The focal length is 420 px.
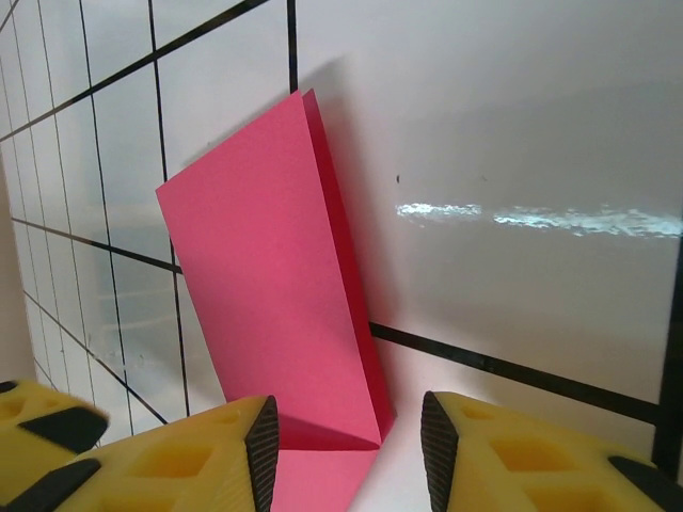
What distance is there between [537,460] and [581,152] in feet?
0.18

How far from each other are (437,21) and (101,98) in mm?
232

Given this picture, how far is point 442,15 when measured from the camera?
92 millimetres

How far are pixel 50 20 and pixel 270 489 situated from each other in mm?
362

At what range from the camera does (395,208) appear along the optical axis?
0.356 ft

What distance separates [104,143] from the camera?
0.850ft

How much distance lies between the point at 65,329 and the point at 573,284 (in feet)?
1.54

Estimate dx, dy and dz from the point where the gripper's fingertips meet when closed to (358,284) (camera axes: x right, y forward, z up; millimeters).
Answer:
(3, 26, 28)

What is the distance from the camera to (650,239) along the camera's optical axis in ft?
0.23

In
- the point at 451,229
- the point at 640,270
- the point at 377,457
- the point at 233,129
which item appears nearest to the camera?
the point at 640,270

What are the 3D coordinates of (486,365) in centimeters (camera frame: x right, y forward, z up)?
(3.3, 9.7, -2.4)

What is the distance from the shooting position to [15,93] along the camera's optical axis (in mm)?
423

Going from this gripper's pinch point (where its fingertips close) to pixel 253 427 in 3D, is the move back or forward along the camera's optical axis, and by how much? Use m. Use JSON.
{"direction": "back", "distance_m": 0.019}

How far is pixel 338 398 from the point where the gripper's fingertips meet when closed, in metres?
0.03

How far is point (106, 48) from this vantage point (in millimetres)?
233

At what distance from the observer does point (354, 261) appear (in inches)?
4.75

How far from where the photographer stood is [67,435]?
0.16 meters

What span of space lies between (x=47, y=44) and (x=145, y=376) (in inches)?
10.27

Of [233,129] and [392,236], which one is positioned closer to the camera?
[392,236]

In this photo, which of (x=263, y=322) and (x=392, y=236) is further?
(x=263, y=322)

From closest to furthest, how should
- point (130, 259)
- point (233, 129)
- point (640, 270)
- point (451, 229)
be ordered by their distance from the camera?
point (640, 270), point (451, 229), point (233, 129), point (130, 259)

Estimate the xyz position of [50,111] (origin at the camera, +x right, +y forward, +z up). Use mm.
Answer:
(-236, 339, 121)

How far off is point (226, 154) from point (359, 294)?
0.06 m

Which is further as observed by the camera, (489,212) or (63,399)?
(63,399)

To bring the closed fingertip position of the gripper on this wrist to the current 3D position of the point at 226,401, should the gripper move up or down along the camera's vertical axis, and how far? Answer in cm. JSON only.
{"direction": "down", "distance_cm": 2.5}

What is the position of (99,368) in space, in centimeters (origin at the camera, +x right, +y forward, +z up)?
(-19.9, 34.5, -8.9)

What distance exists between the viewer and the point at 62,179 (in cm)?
34.3
